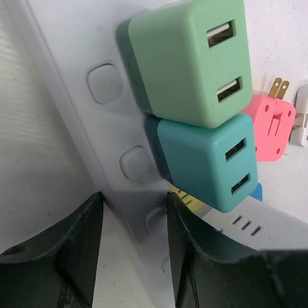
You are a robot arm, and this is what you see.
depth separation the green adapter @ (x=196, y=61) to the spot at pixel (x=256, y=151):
13.9 cm.
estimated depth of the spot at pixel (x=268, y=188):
28.3 cm.
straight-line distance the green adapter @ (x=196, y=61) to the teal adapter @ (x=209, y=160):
3.5 cm.
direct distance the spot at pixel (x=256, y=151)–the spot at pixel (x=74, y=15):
17.9 cm.
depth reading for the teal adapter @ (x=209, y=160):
9.3 cm.
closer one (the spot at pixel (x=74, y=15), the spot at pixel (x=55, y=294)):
The spot at pixel (x=55, y=294).
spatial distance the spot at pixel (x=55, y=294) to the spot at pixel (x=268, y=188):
26.8 cm.
